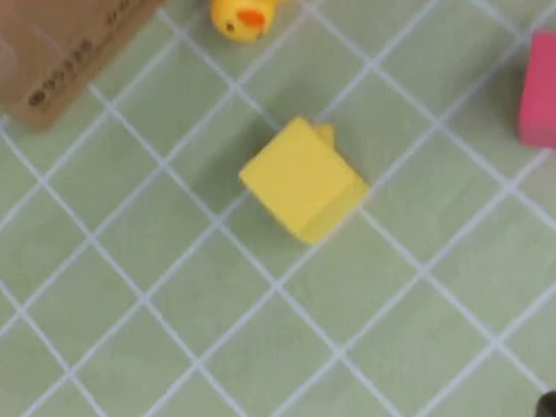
Q1. Find the depth of the surface at [376, 50]. (Unit: cm)
A1. 43.1 cm

Q2. How far off is the surface at [316, 154] from the surface at [46, 295], in cm?
A2. 15.5 cm

Q3. Where along the depth axis is the surface at [316, 154], counting from the camera, in cm?
A3. 38.8 cm

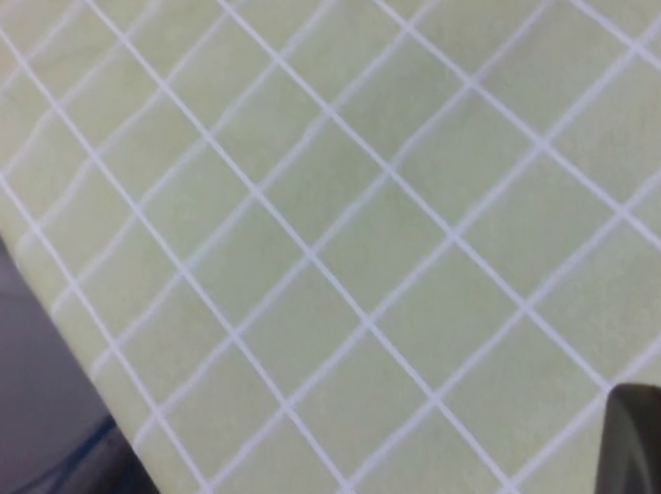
Q4. Find the depth of the surface at [482, 424]. (Unit: cm)
A4. 32.9 cm

Q5. How far off is the surface at [422, 117] from the surface at [91, 303], in cm?
A5. 18.2 cm

Q6. Where along the depth axis is the surface at [422, 117], counting from the camera, in cm?
A6. 36.8 cm

